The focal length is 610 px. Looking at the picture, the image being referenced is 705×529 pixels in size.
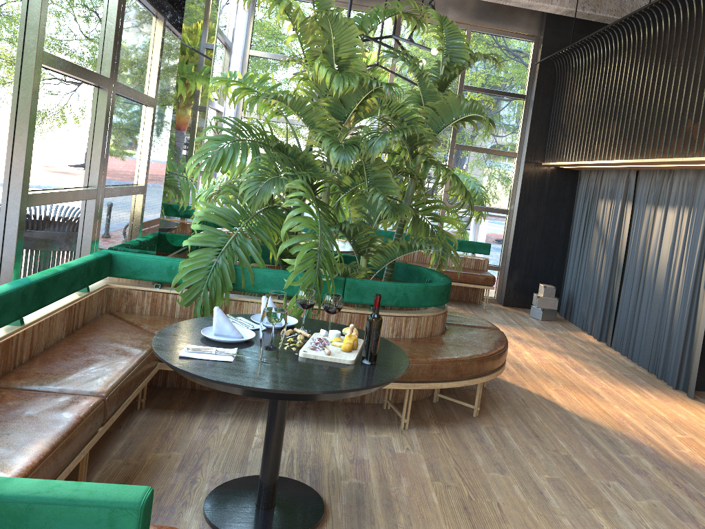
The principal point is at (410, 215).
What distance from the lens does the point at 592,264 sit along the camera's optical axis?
765 centimetres

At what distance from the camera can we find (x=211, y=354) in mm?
2421

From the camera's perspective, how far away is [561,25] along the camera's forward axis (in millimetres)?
8375

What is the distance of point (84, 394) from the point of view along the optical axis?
2594 millimetres

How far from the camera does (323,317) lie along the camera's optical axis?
4087 millimetres

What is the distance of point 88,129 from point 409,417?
8.97 feet

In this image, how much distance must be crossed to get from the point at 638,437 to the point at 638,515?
46.7 inches

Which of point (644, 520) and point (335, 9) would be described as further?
point (335, 9)

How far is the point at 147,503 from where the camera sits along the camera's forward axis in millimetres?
1225

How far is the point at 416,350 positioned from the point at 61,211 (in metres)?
2.28

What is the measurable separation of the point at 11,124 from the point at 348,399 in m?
2.56

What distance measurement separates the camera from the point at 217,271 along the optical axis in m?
3.86

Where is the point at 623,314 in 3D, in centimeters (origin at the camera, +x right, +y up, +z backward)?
(235, -109, -674)

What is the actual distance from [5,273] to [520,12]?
717 centimetres

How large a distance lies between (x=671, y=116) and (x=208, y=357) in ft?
15.1

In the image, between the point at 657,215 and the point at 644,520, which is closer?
the point at 644,520

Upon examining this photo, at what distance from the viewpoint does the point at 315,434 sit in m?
3.59

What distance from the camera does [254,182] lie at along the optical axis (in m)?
4.00

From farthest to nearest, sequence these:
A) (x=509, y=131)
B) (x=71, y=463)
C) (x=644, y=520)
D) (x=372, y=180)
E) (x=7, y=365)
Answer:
(x=509, y=131) > (x=372, y=180) > (x=644, y=520) > (x=7, y=365) > (x=71, y=463)

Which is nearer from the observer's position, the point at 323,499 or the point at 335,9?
the point at 323,499

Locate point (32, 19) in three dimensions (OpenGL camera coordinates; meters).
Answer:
(-1.78, 0.92, -2.88)

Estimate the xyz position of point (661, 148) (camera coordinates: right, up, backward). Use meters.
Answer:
(2.28, 0.61, -5.58)

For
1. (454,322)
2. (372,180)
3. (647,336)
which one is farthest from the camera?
(647,336)
